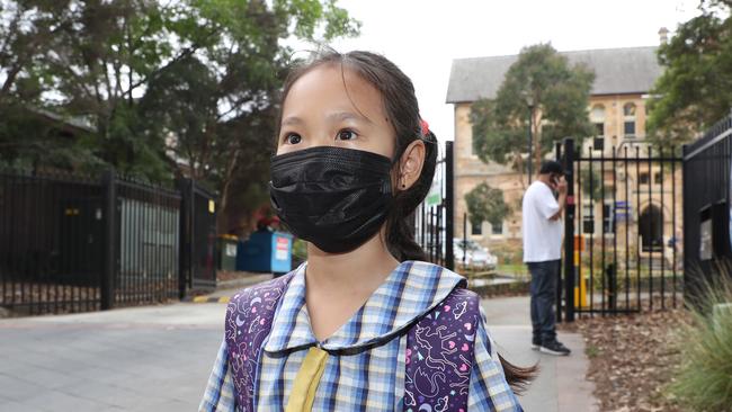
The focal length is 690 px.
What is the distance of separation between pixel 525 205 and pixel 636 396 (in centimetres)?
217

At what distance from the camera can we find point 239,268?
1952 centimetres

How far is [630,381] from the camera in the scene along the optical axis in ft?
17.1

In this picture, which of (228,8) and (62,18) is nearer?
(62,18)

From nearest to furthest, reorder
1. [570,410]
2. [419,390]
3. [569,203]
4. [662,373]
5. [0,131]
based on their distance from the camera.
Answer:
[419,390]
[570,410]
[662,373]
[569,203]
[0,131]

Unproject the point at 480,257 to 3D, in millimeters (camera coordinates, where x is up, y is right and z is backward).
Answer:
(-2592, 5781, -35031)

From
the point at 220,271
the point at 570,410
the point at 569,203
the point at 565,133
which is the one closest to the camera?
the point at 570,410

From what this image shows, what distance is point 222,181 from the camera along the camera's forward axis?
25422 millimetres

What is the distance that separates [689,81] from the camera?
60.7 ft

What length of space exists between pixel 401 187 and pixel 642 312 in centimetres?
796

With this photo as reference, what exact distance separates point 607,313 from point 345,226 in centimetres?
793

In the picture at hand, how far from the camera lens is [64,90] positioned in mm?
15914

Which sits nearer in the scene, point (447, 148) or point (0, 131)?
point (447, 148)

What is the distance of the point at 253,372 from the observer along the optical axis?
1416 mm

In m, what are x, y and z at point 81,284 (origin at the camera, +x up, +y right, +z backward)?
(-1.29, -4.70, -11.45)

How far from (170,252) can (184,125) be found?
887 centimetres

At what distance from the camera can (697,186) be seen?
812cm

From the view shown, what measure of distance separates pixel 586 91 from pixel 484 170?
19.2 m

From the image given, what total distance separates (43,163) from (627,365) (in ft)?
41.8

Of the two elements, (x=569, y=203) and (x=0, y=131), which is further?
(x=0, y=131)

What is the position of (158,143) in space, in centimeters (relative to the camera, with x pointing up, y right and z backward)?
(181, -602, -2006)

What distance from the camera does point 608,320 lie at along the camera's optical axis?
8219 mm

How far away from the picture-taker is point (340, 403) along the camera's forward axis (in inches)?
51.2
